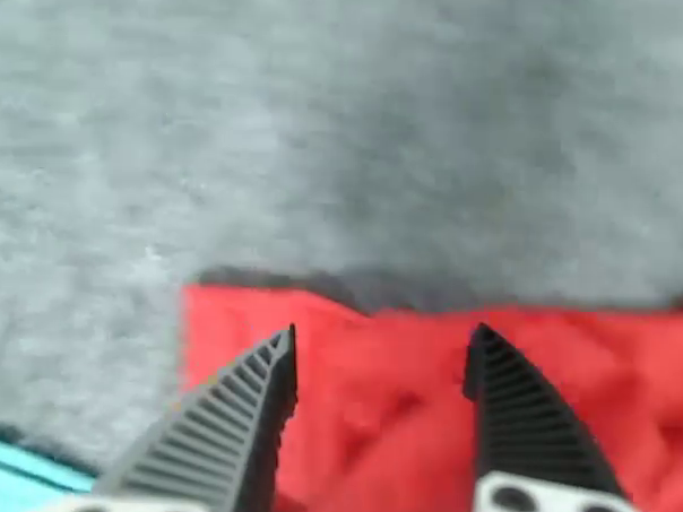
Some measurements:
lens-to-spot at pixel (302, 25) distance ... 149 mm
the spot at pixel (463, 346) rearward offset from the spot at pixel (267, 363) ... 57 mm
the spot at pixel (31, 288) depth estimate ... 162 mm
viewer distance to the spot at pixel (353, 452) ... 181 mm
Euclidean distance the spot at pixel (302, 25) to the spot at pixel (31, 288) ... 117 mm
